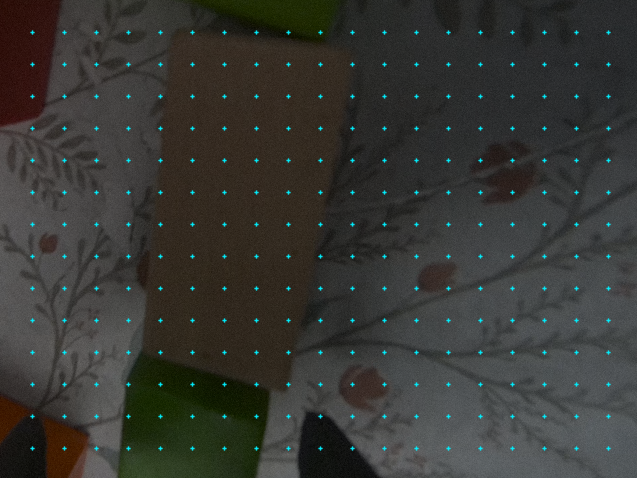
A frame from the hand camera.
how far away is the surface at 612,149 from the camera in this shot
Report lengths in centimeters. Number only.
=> 10.8
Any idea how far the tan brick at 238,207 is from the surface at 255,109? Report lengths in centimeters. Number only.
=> 1.6
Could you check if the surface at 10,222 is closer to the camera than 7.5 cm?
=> no
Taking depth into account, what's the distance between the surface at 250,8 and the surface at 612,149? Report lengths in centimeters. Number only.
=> 7.7
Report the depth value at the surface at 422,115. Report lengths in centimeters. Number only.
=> 10.4
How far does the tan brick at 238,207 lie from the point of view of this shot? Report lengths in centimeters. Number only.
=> 8.0
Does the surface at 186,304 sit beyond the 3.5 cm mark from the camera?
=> yes
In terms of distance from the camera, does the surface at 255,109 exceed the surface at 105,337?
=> no
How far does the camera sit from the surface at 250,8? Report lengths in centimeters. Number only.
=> 6.9
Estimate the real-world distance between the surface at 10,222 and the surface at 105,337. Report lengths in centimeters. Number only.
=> 4.1
